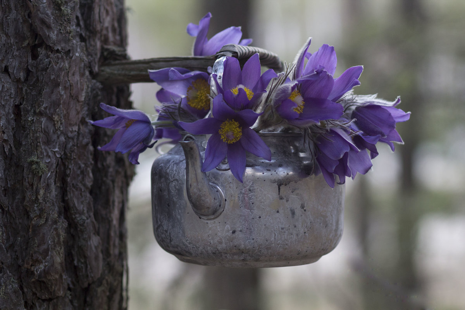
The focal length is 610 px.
I need to know which of the flower bouquet near (x=254, y=150) and the surface at (x=72, y=87) is farther from the camera. surface at (x=72, y=87)
The purple flower near (x=229, y=137) closer than 14 inches to the lens? (Y/N) N
From the camera, how far is the flower petal near (x=126, y=113)? (Unit: inches) Just the number. 22.4
distance camera the kettle spout near (x=200, y=185)
(Unit: inches) Just the number. 20.3
So how far away from us is the woven handle near (x=250, y=51) in this picture? (Unit: inches) Just the number. 22.2
